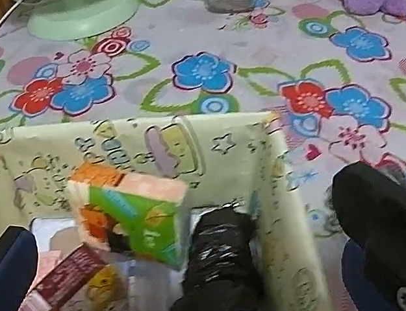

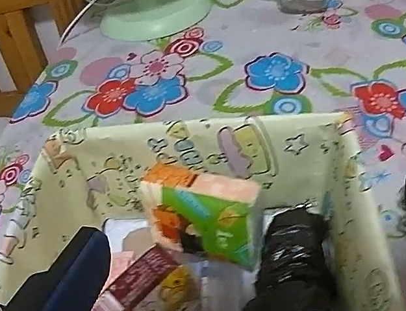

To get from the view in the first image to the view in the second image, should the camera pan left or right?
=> Left.
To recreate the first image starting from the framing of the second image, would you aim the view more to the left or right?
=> Right.
